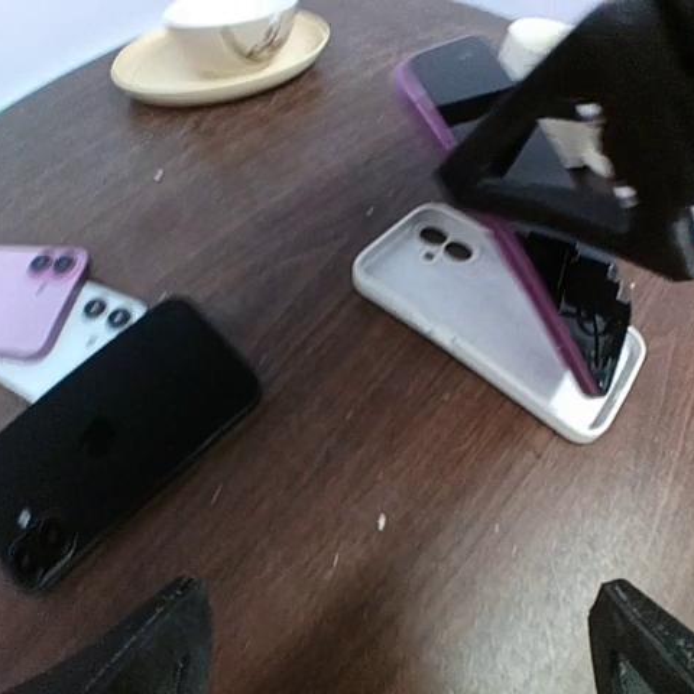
**Do we move right or left to line up with the white mug at x=229, y=36? Reply in plain English.**
Relative to the end effector, the white mug at x=229, y=36 falls on the left.

**The white mug at x=229, y=36: how far in front of the fingers, along the direction the hand points, in cm? Roughly is fine. Reply in plain English.**
The approach depth from the fingertips to the white mug at x=229, y=36 is about 31 centimetres.

**Need depth of the white phone case at x=87, y=333 from the camera. Give it in cm. Roughly is fine. Reply in plain English.**
Seen from the camera, the white phone case at x=87, y=333 lies at a depth of 21 centimetres.

**pointing line of jaws within 5 centimetres of the dark purple-edged phone at x=450, y=83**
No.

**Tell me the end-effector-frame translation to the whitish phone case at x=463, y=302. Give it in cm. Roughly is fine. Reply in plain English.**
The gripper-frame move from the fingertips to the whitish phone case at x=463, y=302 is 3 centimetres to the right, 1 centimetre up and 18 centimetres forward.

**Left of the end effector or right of it, where's the white phone case at x=87, y=333? Reply in plain English.**
Relative to my fingers, the white phone case at x=87, y=333 is on my left.

**Based on the wrist camera, what up or down move of the end effector aligns it with the white mug at x=229, y=36, in cm? Roughly is fine. Reply in plain English.**
On the wrist cam picture, the white mug at x=229, y=36 is away from where the fingers aim, vertically, by 19 centimetres up.

